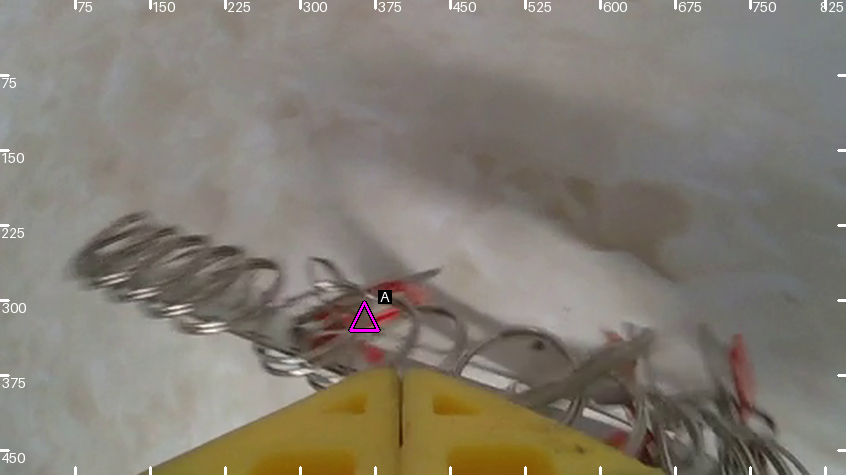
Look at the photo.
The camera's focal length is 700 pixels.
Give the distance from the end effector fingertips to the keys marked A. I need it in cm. 16
